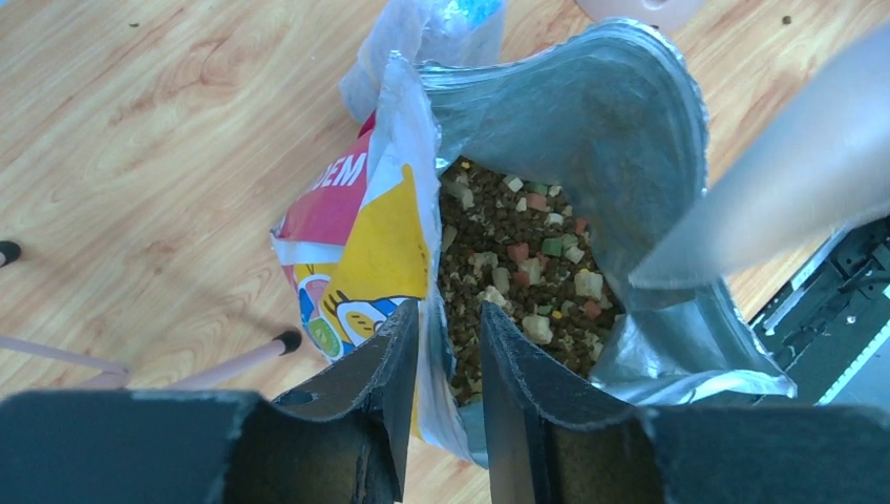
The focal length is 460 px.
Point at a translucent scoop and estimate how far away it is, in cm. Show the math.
Location: (805, 184)
Endpoints: (751, 146), (839, 227)
Size in pixels = sqrt((839 - 751)**2 + (227 - 146)**2) = 120 px
Real size ~ 2.9 cm
Distance from the camera = focal length * real size / size in pixels = 460 * 2.9 / 120 = 11.1 cm
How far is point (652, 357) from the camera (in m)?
0.243
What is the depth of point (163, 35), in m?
0.407
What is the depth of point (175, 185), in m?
0.412
